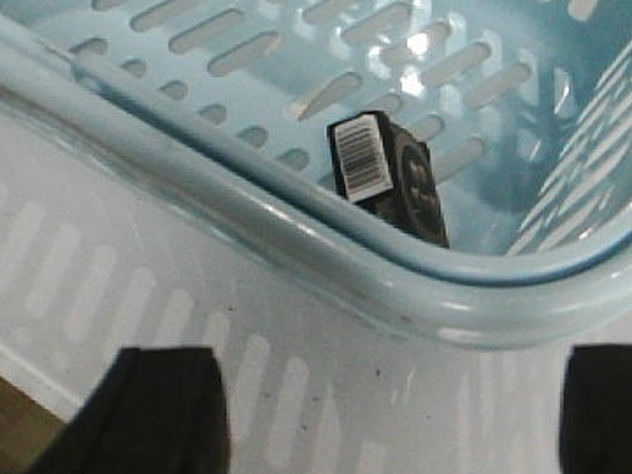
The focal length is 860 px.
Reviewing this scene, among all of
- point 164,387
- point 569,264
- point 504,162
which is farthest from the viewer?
point 504,162

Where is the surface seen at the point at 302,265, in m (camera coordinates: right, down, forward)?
(-0.003, 0.006, 0.188)

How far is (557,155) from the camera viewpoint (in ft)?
1.264

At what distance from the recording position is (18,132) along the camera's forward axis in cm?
39.8

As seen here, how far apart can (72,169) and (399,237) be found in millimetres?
246

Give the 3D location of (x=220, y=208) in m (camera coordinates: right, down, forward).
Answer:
(-0.021, -0.006, 0.190)

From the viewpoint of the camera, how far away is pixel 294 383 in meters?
0.361

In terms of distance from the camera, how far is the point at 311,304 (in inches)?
14.61

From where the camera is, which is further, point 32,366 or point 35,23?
point 35,23

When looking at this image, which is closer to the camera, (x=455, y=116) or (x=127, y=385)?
(x=127, y=385)

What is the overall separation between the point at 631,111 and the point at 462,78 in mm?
152

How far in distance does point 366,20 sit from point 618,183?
0.235 meters

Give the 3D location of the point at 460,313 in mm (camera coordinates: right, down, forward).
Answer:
(30, 16, 177)

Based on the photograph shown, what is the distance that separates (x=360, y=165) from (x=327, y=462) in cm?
11.9

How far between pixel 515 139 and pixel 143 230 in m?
0.171

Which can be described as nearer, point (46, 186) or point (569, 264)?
point (569, 264)

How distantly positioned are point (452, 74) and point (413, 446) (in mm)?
169

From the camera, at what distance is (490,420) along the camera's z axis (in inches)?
14.00

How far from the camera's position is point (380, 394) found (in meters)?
0.359

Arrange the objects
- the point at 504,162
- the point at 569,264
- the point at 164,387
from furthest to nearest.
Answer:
1. the point at 504,162
2. the point at 569,264
3. the point at 164,387

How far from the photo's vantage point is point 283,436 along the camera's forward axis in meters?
0.354

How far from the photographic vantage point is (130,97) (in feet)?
0.642

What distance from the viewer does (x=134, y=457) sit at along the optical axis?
93 millimetres
